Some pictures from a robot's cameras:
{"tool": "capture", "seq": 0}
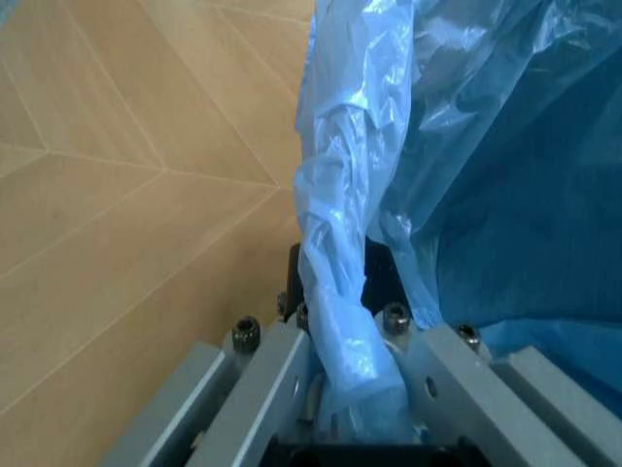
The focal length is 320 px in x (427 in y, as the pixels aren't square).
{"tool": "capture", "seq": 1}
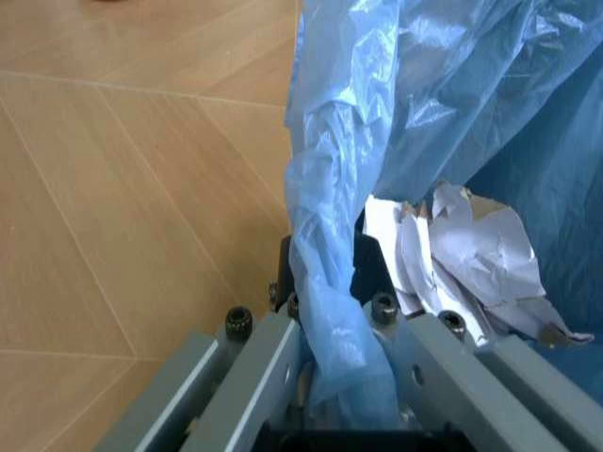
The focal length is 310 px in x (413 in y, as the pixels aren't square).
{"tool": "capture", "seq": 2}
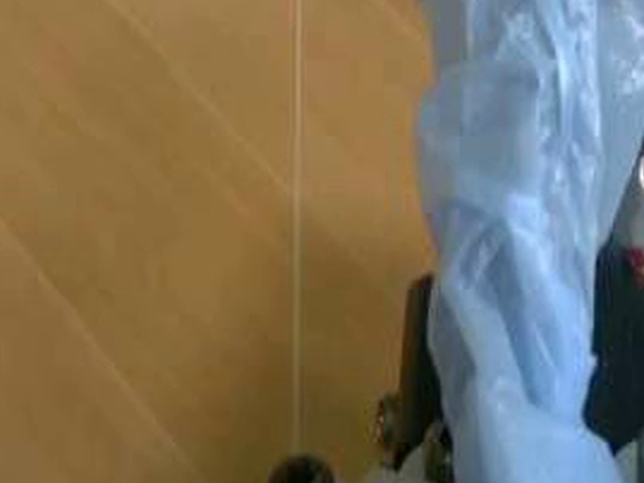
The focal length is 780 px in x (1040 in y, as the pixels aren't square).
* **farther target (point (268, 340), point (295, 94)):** point (295, 94)
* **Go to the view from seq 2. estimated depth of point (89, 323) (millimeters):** 503
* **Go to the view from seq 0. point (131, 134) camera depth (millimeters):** 578
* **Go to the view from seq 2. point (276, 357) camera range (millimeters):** 493
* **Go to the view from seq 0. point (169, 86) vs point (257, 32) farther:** point (257, 32)
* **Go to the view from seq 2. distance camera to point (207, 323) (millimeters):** 502
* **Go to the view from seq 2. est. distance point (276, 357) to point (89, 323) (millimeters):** 114
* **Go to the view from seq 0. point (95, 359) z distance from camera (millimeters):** 421
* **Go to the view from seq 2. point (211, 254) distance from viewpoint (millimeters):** 523
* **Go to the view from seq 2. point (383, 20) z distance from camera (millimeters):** 607
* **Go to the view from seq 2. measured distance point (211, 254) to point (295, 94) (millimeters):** 114
